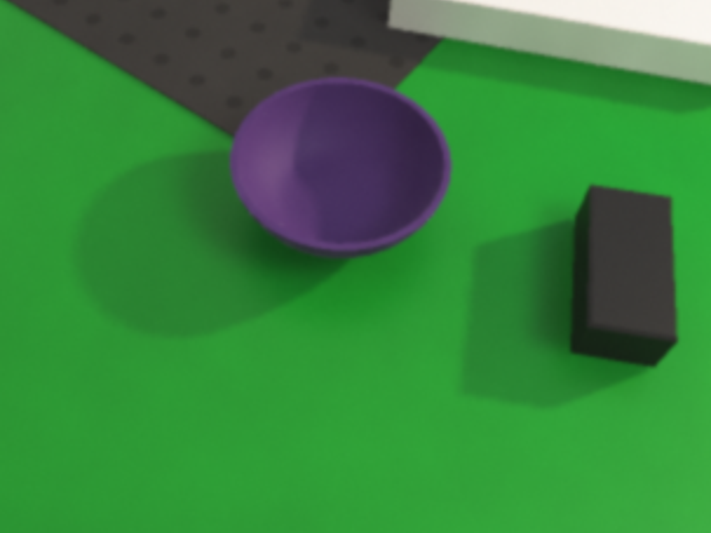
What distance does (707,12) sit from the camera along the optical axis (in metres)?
0.399

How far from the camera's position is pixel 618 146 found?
15.09 inches

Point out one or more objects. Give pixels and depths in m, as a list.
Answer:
- box [594,1]: 0.400 m
- block [623,278]: 0.311 m
- bowl [341,167]: 0.360 m

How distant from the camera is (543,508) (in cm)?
28.5

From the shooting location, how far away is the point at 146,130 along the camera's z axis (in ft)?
1.227

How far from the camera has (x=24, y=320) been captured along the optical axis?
12.42 inches
